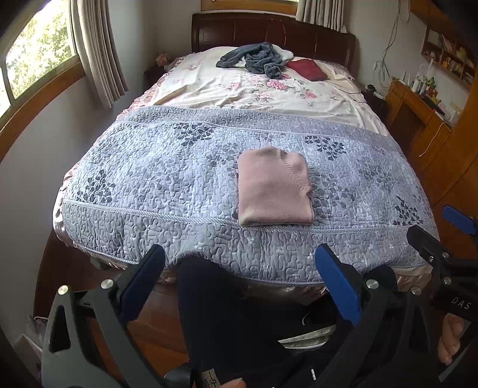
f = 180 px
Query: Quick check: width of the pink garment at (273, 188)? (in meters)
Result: 0.222 meters
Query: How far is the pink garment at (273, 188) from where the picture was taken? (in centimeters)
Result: 50.6 centimeters
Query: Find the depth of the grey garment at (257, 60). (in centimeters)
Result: 118.0 centimeters
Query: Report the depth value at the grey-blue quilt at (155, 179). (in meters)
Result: 0.558 meters
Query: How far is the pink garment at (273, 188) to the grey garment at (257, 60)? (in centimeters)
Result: 126.8 centimeters
